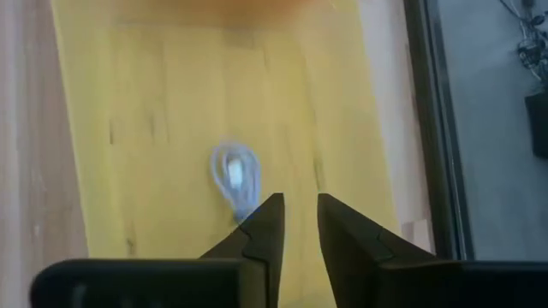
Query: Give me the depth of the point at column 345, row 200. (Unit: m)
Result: From the lens, the point at column 345, row 200 is about 0.264m away.
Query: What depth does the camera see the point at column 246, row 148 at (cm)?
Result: The camera is separated from the point at column 246, row 148 by 23.0cm.
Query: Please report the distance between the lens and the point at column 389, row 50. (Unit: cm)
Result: The depth of the point at column 389, row 50 is 31.0cm.
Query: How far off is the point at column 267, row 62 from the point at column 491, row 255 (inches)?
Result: The direct distance between the point at column 491, row 255 and the point at column 267, row 62 works out to 85.3in.
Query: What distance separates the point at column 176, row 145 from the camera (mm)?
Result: The depth of the point at column 176, row 145 is 207mm.
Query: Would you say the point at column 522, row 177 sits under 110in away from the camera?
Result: yes
